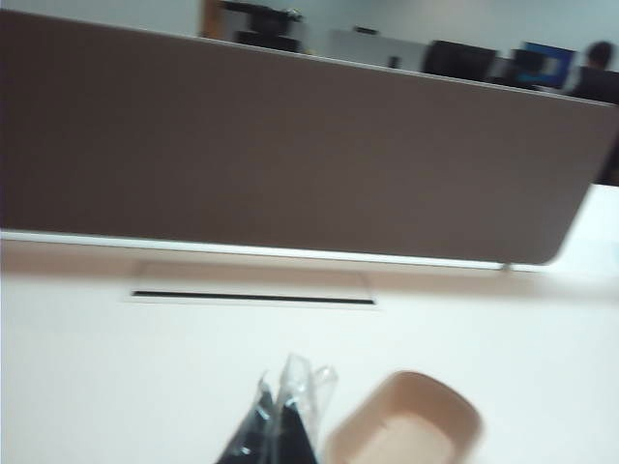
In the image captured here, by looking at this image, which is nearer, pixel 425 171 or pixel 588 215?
pixel 425 171

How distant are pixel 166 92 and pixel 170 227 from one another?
22.7cm

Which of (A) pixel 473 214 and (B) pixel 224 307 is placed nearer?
(B) pixel 224 307

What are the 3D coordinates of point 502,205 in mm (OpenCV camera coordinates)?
(341, -51, 815)

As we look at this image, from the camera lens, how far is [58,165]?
2.210 feet

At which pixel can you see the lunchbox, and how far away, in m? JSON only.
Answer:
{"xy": [406, 425], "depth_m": 0.501}

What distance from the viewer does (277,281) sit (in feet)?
2.40

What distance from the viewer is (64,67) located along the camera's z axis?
0.61 meters

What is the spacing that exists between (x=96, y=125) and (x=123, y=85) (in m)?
0.07

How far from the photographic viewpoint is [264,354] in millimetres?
572

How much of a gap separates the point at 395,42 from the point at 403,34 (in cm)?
8.6

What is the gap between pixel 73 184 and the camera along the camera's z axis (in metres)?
0.69

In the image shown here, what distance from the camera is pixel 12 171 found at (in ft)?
2.20

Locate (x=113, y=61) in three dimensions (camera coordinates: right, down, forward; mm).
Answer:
(-282, -238, 611)

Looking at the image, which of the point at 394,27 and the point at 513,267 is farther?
the point at 394,27

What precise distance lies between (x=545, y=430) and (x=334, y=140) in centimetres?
49.2

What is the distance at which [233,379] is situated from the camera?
526 millimetres

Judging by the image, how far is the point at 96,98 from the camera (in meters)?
0.63

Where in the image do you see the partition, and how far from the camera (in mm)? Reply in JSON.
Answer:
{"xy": [291, 156], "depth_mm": 711}
